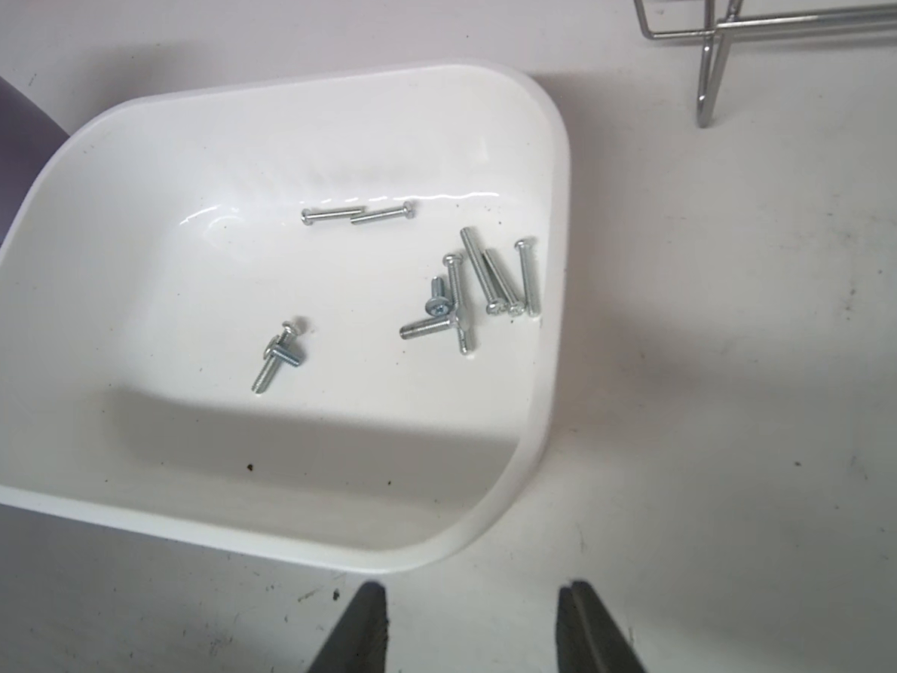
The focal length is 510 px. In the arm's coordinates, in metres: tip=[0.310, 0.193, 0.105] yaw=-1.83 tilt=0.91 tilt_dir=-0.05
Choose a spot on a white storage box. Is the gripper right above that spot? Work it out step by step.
White storage box: pixel (244, 532)
Going straight down, the gripper lands at: (539, 585)
Gap right in the picture ~ -0.073 m
Gap up in the picture ~ 0.013 m
Picture right, in the arm's axes = (cos(yaw), sin(yaw)) = (cos(-1.83), sin(-1.83)) = (-0.256, -0.967)
Picture up, in the arm's axes = (-sin(yaw), cos(yaw)) = (0.967, -0.256)
Move = gap right * picture right + gap up * picture up = -0.073 * (-0.256, -0.967) + 0.013 * (0.967, -0.256) = (0.031, 0.067) m
Goal = tip + move = (0.310, 0.193) + (0.031, 0.067) = (0.341, 0.260) m
Distance to move = sqrt(0.031**2 + 0.067**2) = 0.074 m
Lined up (within 0.02 m)? 0.074 >= 0.02, so no
